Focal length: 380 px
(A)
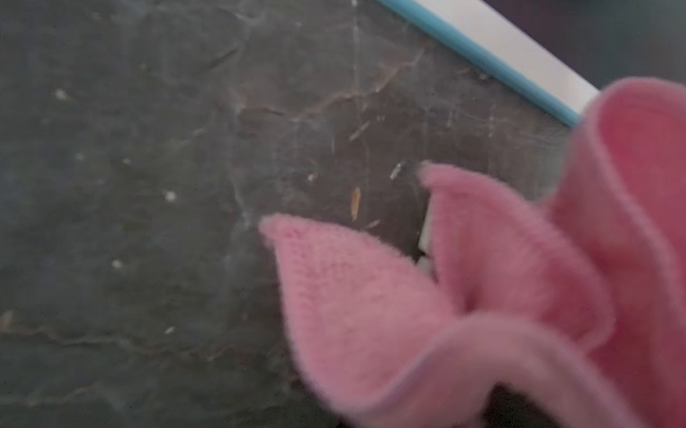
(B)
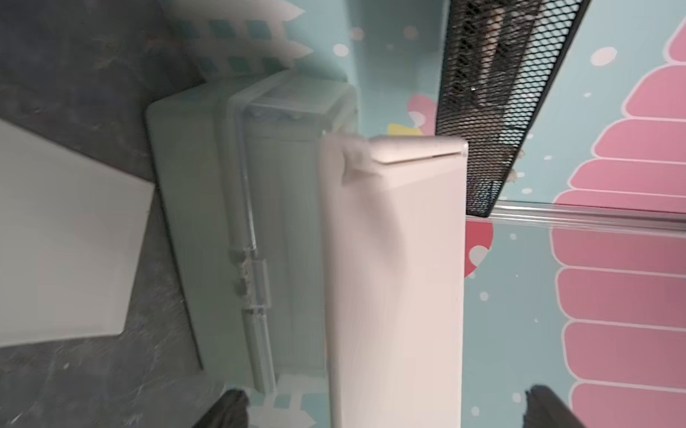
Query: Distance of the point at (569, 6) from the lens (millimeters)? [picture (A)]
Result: Roughly 91 mm.
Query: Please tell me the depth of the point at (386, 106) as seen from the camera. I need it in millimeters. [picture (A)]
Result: Roughly 82 mm.
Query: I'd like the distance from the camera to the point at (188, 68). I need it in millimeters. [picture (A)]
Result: Roughly 70 mm.
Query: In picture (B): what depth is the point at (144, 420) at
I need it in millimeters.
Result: Roughly 491 mm.
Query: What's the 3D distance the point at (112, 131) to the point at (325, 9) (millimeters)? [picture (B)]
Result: Roughly 269 mm.
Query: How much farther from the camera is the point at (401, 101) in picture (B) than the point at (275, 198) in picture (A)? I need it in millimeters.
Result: 490 mm.
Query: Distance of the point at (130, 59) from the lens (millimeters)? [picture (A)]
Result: Roughly 67 mm.
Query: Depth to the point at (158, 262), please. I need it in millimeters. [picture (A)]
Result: Roughly 74 mm.
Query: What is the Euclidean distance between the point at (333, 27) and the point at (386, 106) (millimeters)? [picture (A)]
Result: Roughly 19 mm.
